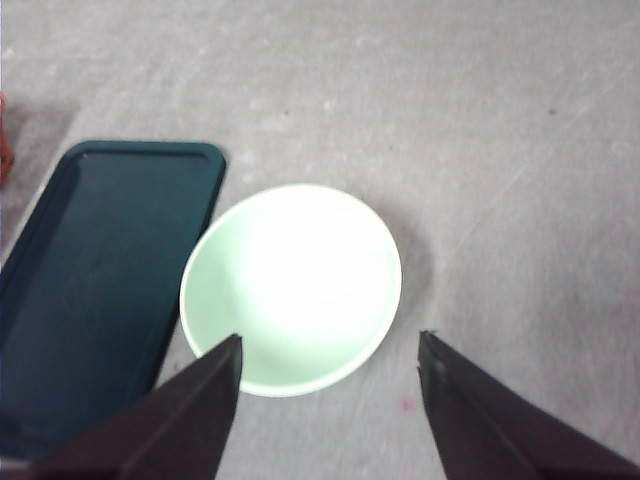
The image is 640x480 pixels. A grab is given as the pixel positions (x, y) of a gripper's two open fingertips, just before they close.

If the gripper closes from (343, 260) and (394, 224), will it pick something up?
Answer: Yes

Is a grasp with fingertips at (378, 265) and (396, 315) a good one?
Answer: No

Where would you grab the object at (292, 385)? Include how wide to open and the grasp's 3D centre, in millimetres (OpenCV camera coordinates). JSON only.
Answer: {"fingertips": [[343, 268], [399, 237]], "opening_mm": 44, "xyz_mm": [29, 10, 306]}

